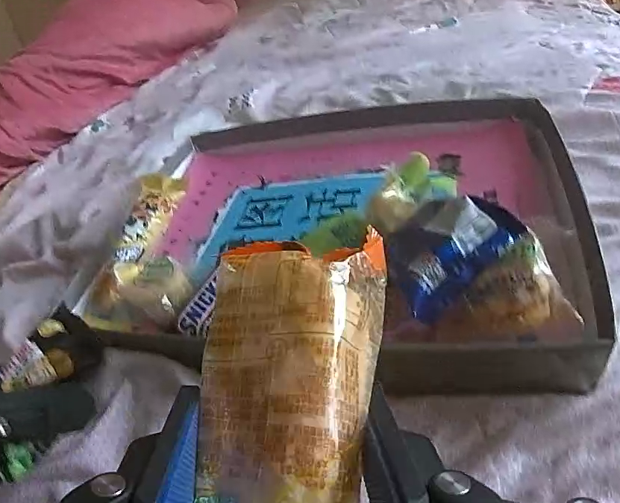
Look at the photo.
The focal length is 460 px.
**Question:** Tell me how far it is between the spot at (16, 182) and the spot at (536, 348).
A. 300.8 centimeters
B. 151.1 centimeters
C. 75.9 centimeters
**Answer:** C

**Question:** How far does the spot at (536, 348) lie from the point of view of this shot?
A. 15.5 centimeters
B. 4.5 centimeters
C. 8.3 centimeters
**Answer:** A

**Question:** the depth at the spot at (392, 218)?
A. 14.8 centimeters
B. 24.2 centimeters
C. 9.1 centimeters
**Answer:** B

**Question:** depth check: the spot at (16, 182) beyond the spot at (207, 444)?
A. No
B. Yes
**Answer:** B

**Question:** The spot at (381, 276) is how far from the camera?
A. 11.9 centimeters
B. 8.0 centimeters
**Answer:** A

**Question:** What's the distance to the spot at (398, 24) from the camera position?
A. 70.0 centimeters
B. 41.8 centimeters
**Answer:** A

